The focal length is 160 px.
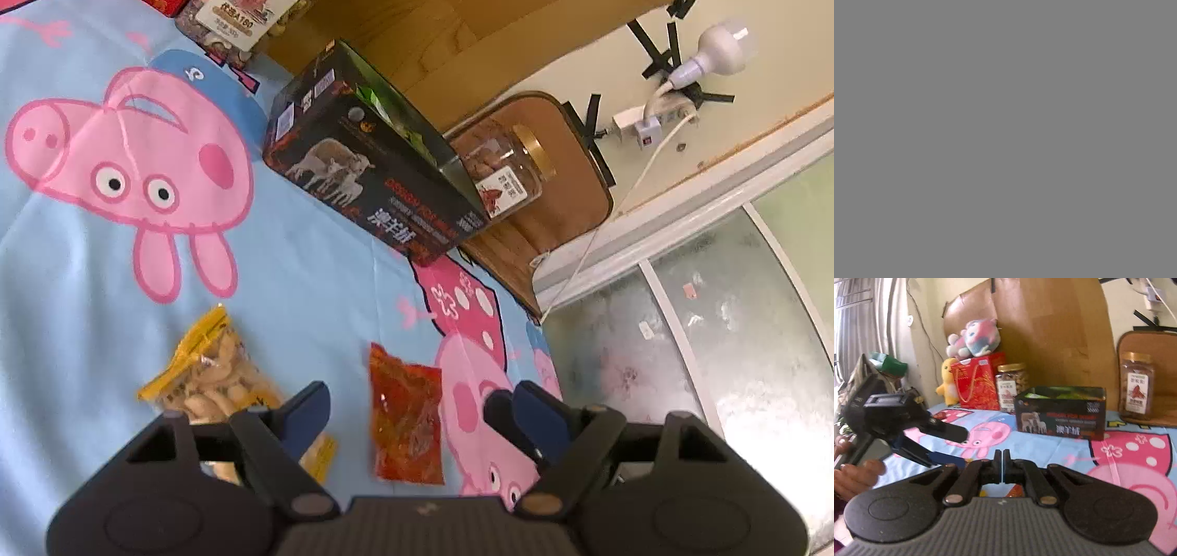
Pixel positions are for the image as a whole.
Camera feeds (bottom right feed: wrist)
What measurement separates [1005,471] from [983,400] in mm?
477

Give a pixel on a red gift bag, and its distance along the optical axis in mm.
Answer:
(978, 385), 545 mm

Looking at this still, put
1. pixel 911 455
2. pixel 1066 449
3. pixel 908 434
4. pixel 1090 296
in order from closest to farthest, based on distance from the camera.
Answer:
1. pixel 911 455
2. pixel 1066 449
3. pixel 1090 296
4. pixel 908 434

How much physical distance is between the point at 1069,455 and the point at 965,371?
453mm

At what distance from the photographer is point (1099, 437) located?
0.851 ft

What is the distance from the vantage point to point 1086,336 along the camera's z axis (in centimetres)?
38.8

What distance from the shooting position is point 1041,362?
1.702 feet

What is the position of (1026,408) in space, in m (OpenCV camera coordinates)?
(0.054, -0.013, 0.334)

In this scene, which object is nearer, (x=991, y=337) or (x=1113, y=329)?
(x=1113, y=329)

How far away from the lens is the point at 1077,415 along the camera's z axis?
273 mm

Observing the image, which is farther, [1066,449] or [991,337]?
[991,337]

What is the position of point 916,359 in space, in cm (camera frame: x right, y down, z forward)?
(-46.4, -30.4, 75.2)

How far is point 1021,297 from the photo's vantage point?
0.441 metres

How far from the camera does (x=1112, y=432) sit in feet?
0.900

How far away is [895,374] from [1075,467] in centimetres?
98.8

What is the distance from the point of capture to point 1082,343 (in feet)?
1.336

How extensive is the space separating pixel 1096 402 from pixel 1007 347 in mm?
422

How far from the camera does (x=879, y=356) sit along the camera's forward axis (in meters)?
0.694
